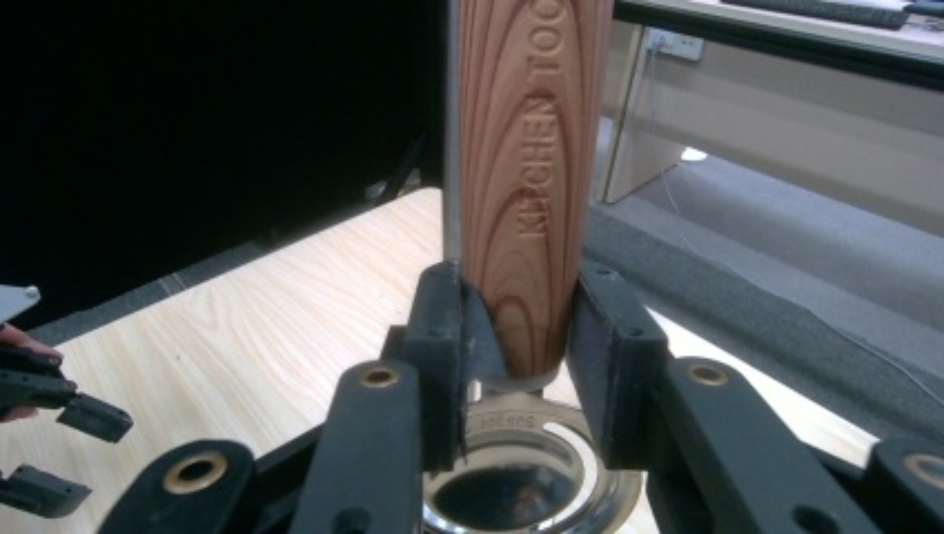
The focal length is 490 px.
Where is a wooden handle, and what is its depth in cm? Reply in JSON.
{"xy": [533, 43], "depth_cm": 7.5}
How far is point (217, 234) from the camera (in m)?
1.187
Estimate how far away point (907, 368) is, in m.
1.327
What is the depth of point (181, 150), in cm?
102.2
